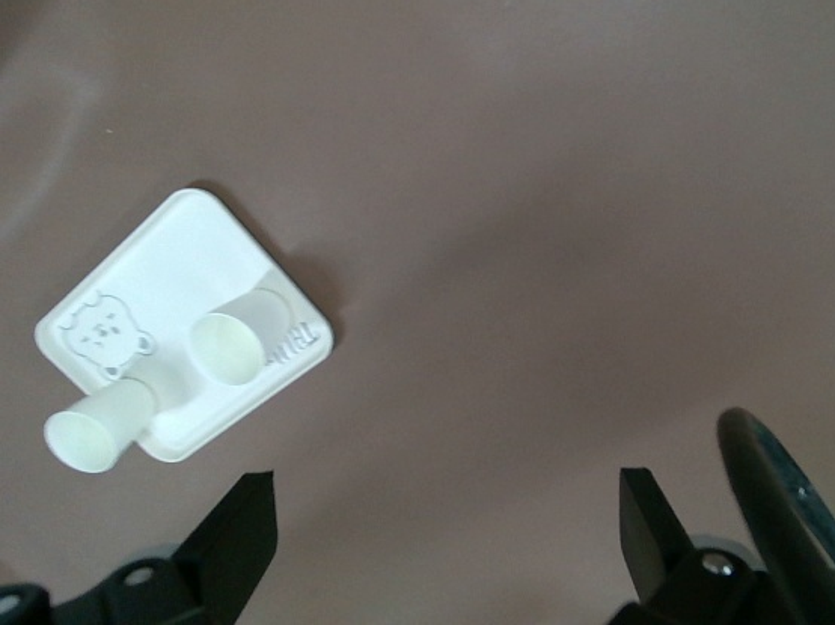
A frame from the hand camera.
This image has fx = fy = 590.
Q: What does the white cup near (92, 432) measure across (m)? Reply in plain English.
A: Maybe 0.069 m.
